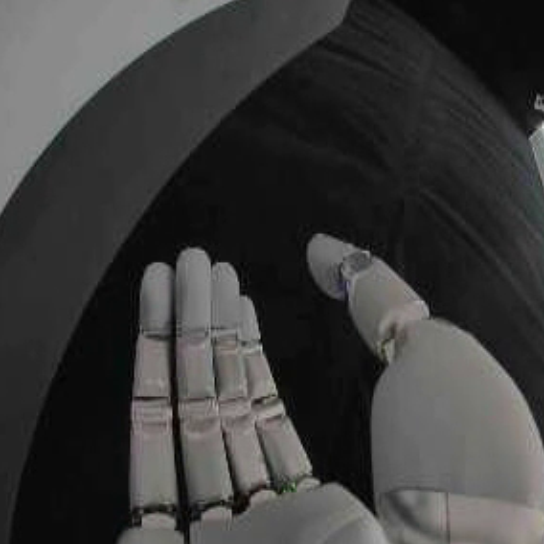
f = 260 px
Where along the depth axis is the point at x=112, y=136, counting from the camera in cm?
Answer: Maybe 19.7 cm.
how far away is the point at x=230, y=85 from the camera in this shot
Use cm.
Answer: It's 33.9 cm away.
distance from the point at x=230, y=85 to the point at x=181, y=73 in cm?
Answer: My estimate is 11.4 cm.
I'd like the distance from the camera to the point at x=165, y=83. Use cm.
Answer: 22.7 cm or so.
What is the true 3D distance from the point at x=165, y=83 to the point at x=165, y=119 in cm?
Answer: ~3.5 cm
